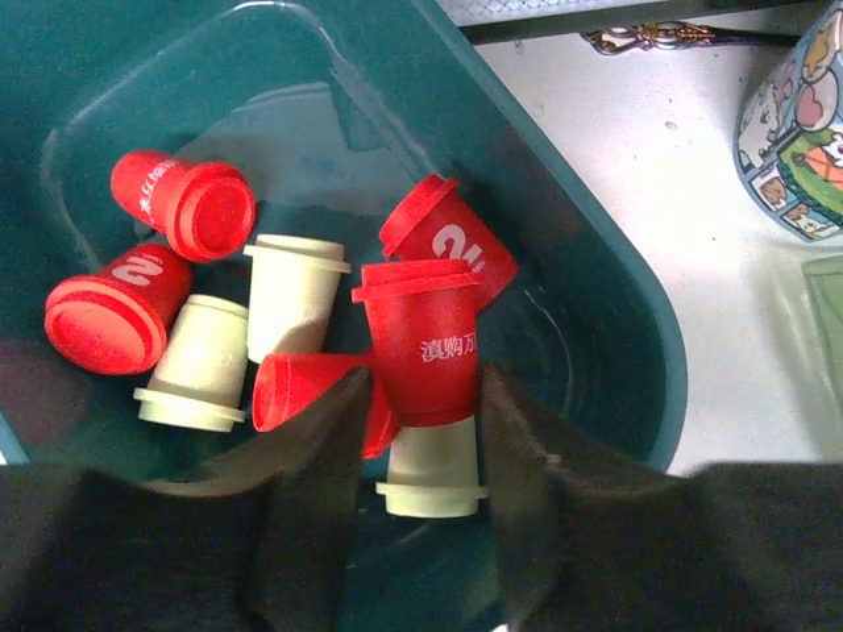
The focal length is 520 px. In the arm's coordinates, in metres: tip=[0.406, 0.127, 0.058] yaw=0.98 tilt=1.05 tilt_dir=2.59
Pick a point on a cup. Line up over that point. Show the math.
Cup: pixel (109, 316)
Going straight down, the gripper lands at: (405, 381)
Offset right in the image ≈ -0.091 m
Offset up in the image ≈ 0.019 m
Image right, in the arm's axes = (cos(yaw), sin(yaw)) = (cos(0.98), sin(0.98)) = (0.557, 0.830)
Image up, in the arm's axes = (-sin(yaw), cos(yaw)) = (-0.830, 0.557)
Move = offset right × image right + offset up × image up = -0.091 × (0.557, 0.830) + 0.019 × (-0.830, 0.557) = (-0.066, -0.065) m
Goal = tip + move = (0.406, 0.127) + (-0.066, -0.065) = (0.340, 0.062) m
Distance to move = √((-0.066)² + (-0.065)²) = 0.093 m
Lined up before moving (within 0.02 m)? 0.093 ≥ 0.02, so no
